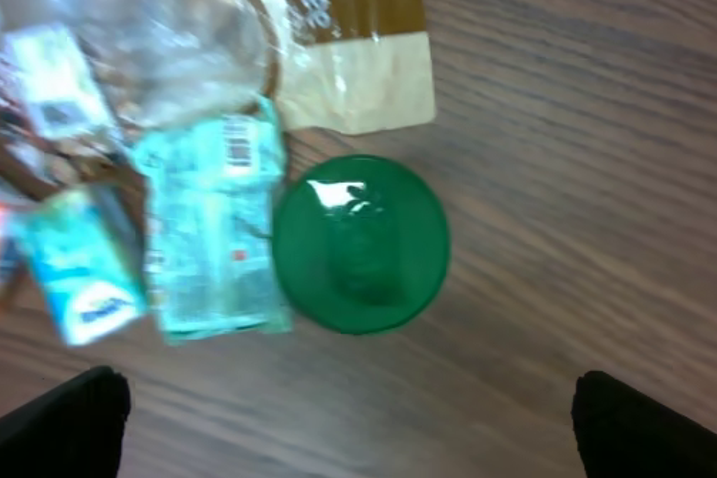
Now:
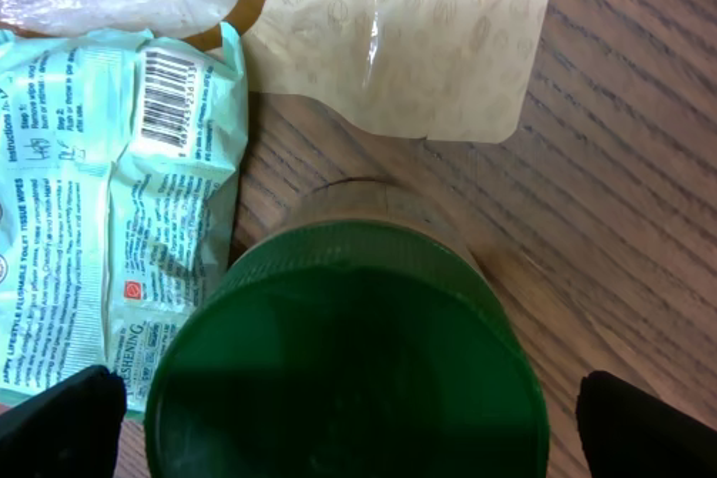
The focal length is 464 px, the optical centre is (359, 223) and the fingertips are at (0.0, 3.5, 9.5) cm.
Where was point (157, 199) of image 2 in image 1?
[243, 198]
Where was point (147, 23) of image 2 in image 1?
[217, 108]
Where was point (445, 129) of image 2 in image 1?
[393, 121]
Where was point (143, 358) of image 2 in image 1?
[253, 292]
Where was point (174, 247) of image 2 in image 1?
[258, 223]
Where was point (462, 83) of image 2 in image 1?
[395, 94]
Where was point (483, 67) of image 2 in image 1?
[404, 82]
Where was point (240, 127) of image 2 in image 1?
[280, 149]
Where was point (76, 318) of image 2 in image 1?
[210, 279]
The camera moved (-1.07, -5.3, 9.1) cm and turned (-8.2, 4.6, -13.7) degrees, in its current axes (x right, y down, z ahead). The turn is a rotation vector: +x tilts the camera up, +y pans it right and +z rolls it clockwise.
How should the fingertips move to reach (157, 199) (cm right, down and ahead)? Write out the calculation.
Same point in image 1: (243, 198)
Lens distortion: small
Corrected for the turn = (243, 198) rotated by (8.2, -4.6, 13.7) degrees = (218, 97)
Parallax in y = 97 - 199 = -102 px
Pixels from centre = 97 - 223 = -126 px
Depth = (focal length * move down - pixels from centre * move ahead) / parallax = (464 * (-5.3) - (-126) * 9.1) / (-102) = (-2459.2 - (-1146.6)) / (-102) = -1312.6 / (-102) = 12.9 cm
Right of the camera = (x - centre x) * depth / focal length = (157 - 359) * 12.9 / 464 = -5.6 cm
Down from the camera = (y - centre y) * depth / focal length = (199 - 223) * 12.9 / 464 = -0.7 cm
From the fingertips = (right, down, depth) - fingertips = (-5.6, -0.7, 12.9) - (0.0, 3.5, 9.5) = (-5.6, -4.2, 3.4) cm
If I closed now, would that point be between the fingertips? no
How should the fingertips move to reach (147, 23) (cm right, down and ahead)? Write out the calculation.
Same point in image 1: (217, 108)
Lens distortion: small
Corrected for the turn = (217, 108) rotated by (8.2, -4.6, 13.7) degrees = (209, -8)
Parallax in x = 209 - 147 = 62 px
Pixels from centre = 209 - 359 = -150 px
Depth = (focal length * move right - pixels from centre * move ahead) / parallax = (464 * (-1.07) - (-150) * 9.1) / 62 = (-496.48 - (-1365)) / 62 = 868.52 / 62 = 14.0 cm
Right of the camera = (x - centre x) * depth / focal length = (147 - 359) * 14.0 / 464 = -6.4 cm
Down from the camera = (y - centre y) * depth / focal length = (23 - 223) * 14.0 / 464 = -6.0 cm
From the fingertips = (right, down, depth) - fingertips = (-6.4, -6.0, 14.0) - (0.0, 3.5, 9.5) = (-6.4, -9.5, 4.5) cm
If I closed now, would that point be between the fingertips? no
